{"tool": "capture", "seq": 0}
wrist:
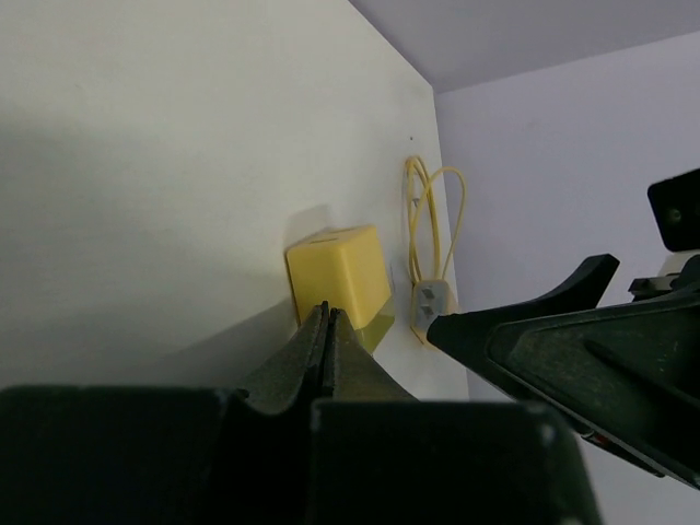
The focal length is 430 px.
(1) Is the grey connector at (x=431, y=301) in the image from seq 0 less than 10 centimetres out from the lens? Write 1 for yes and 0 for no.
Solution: 0
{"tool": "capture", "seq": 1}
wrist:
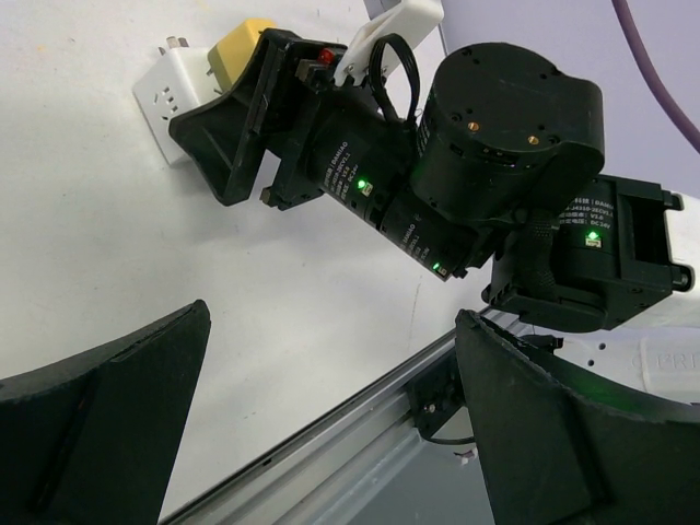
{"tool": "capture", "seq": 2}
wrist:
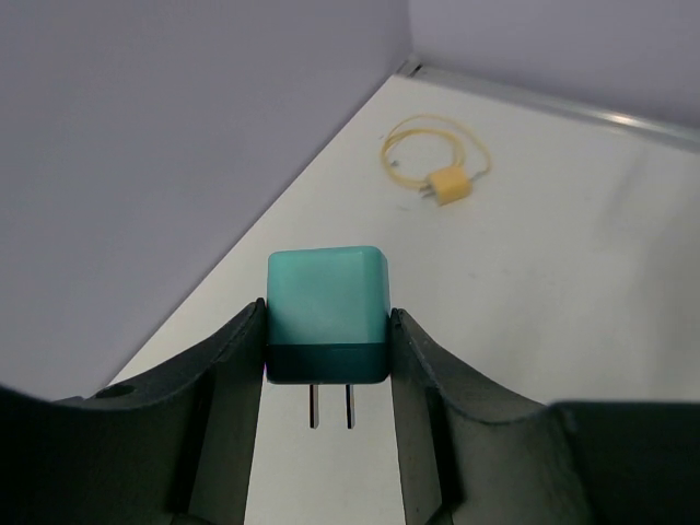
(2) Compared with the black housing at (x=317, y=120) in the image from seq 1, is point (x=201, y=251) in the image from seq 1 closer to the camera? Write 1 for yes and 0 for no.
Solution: 0
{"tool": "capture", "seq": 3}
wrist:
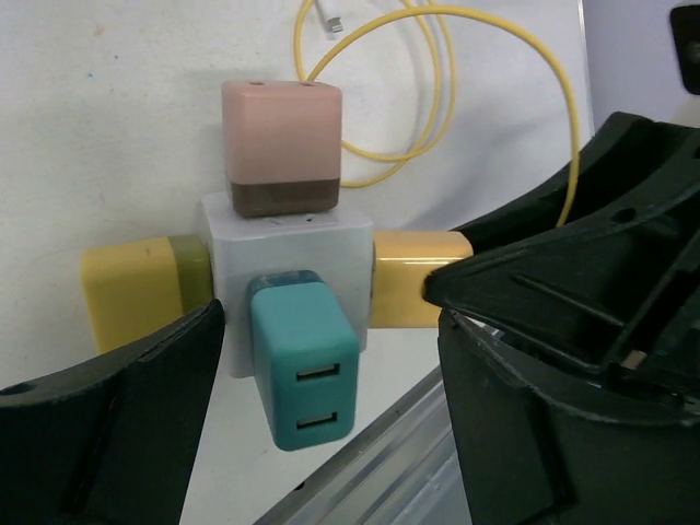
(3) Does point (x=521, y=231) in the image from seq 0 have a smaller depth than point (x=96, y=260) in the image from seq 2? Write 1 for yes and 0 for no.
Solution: 0
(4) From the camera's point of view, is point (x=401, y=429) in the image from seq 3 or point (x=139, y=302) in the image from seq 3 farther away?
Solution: point (x=401, y=429) in the image from seq 3
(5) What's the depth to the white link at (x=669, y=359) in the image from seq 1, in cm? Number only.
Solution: 35.2
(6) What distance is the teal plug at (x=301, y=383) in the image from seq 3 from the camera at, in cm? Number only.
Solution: 11.8
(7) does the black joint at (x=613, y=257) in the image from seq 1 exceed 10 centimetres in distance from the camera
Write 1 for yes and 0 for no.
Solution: 1
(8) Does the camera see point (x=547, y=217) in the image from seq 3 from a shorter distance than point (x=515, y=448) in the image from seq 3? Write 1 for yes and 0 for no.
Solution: 0
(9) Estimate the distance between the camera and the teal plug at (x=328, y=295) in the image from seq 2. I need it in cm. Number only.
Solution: 14.0
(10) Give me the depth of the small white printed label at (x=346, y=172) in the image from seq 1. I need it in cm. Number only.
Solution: 23.2
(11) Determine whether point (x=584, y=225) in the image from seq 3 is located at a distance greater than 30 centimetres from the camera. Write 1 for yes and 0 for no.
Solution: 0
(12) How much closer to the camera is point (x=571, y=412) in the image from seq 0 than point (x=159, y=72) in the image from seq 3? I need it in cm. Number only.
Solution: 4.1
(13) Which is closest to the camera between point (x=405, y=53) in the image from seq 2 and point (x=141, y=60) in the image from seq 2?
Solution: point (x=141, y=60) in the image from seq 2
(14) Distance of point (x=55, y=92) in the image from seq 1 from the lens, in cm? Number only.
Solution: 26.9
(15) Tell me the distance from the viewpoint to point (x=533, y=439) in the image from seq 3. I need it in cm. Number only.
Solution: 7.5
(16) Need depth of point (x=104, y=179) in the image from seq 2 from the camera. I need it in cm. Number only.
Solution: 40.4
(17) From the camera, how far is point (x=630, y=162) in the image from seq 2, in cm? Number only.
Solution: 53.9
